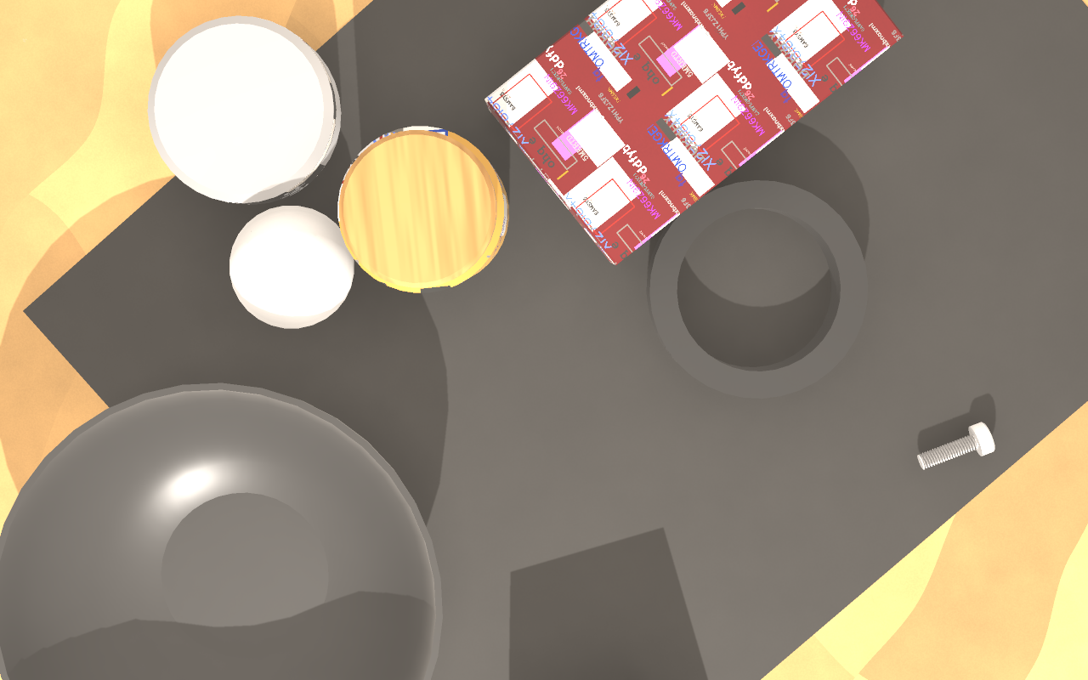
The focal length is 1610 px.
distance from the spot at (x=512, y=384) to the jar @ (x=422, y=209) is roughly 152 mm
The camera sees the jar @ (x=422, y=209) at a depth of 647 mm.
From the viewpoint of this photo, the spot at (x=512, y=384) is 776 mm away.
